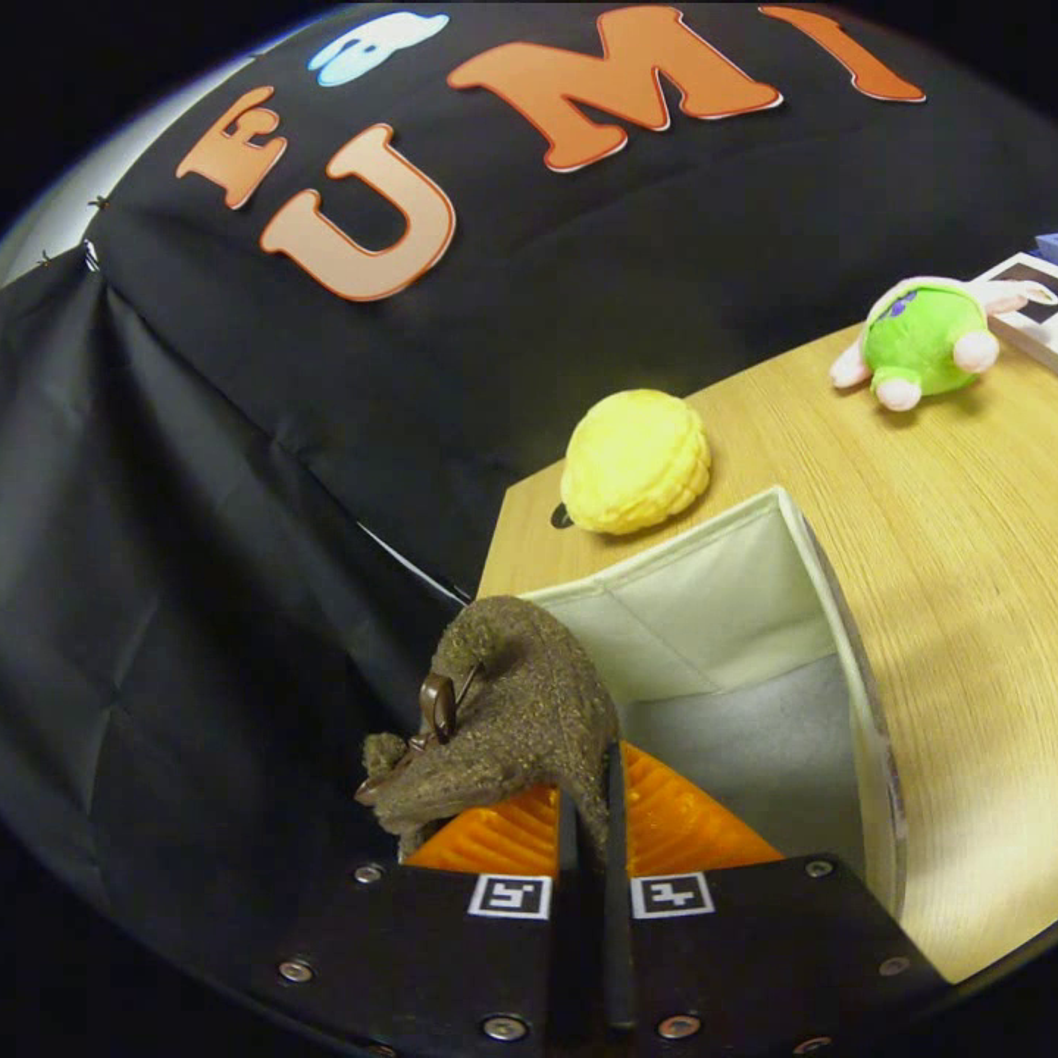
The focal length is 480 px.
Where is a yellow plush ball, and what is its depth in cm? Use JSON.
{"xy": [635, 475], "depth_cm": 41.3}
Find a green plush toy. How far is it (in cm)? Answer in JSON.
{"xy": [923, 347], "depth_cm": 29.0}
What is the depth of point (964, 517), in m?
0.275
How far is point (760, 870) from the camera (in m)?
0.065
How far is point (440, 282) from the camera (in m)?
0.567
